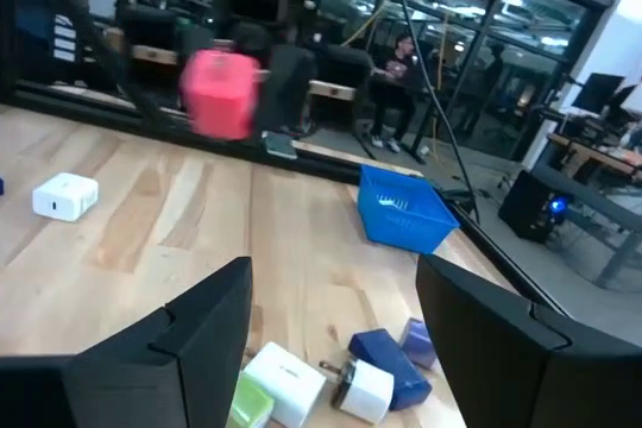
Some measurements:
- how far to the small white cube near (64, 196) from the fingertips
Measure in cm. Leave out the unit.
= 33.5
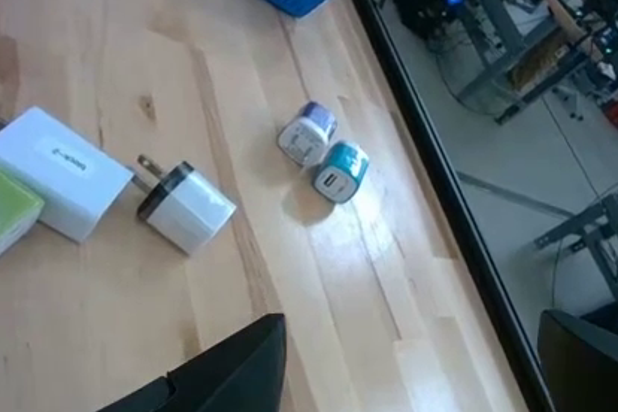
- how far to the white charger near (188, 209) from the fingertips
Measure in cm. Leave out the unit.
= 15.9
